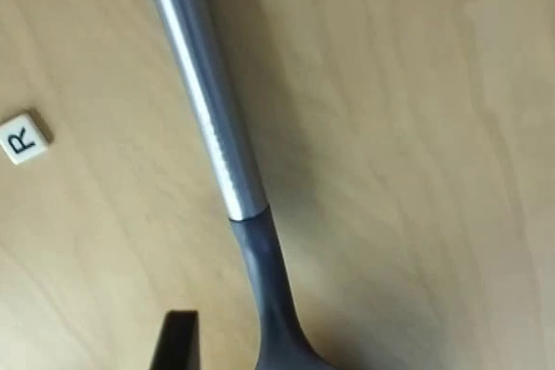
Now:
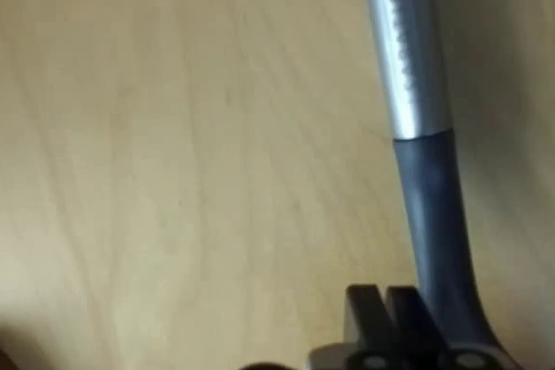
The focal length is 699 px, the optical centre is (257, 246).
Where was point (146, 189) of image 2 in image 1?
[114, 290]
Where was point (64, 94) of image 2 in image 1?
[37, 246]
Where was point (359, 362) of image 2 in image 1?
on the gripper
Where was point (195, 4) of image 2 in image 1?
[104, 168]
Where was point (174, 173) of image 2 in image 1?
[128, 275]
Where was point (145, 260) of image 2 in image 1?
[130, 334]
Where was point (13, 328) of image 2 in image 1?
out of view
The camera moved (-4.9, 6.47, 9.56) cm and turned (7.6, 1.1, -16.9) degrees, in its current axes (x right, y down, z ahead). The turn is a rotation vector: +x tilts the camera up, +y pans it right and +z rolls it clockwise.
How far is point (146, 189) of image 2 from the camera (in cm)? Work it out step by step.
Match in image 1: (114, 290)
Lens distortion: small
Without the rotation = (114, 290) rotated by (-7.6, -1.1, 16.9) degrees = (78, 337)
Disparity in y = 337 - 189 = 148 px
Pixels from centre = 337 - 246 = 91 px
Depth = (focal length · move down - pixels from centre · move ahead) / disparity = (699 · 6.47 - 91 · 9.56) / 148 = (4522.53 - 869.96) / 148 = 3652.57 / 148 = 24.7 cm
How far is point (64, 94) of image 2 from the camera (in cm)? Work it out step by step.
Match in image 1: (37, 246)
Lens distortion: small
Without the rotation = (37, 246) rotated by (-7.6, -1.1, 16.9) degrees = (18, 271)
Disparity in y = 271 - 94 = 177 px
Pixels from centre = 271 - 246 = 25 px
Depth = (focal length · move down - pixels from centre · move ahead) / disparity = (699 · 6.47 - 25 · 9.56) / 177 = (4522.53 - 239) / 177 = 4283.53 / 177 = 24.2 cm
